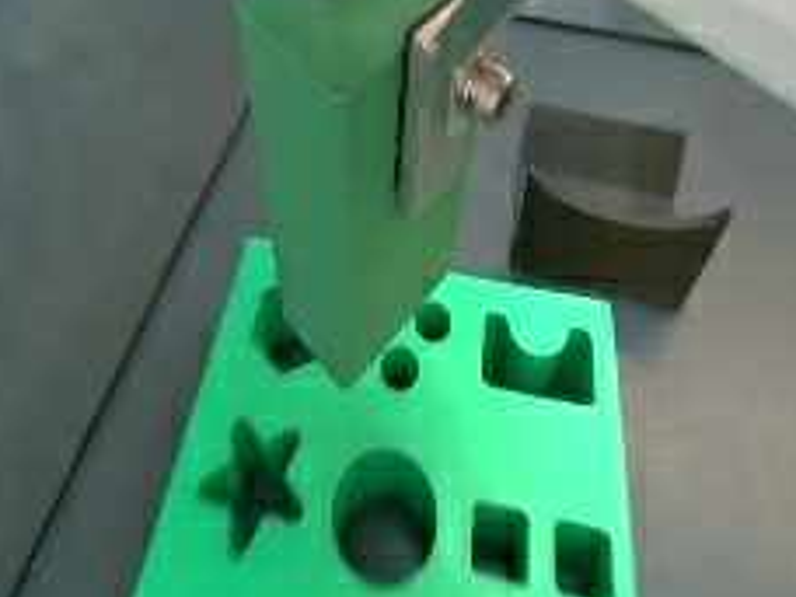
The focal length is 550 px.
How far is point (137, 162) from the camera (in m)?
0.400
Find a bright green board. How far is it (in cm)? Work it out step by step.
Location: (497, 424)
Edges: (179, 467), (623, 467)
Size in the image = 623 − 179 = 444 px
Physical size ≈ 23.0 cm
Depth = focal length × physical size ÷ size in the image = 550 × 23.0 ÷ 444 = 28.5 cm
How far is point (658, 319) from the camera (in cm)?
37.8
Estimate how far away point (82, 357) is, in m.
0.353
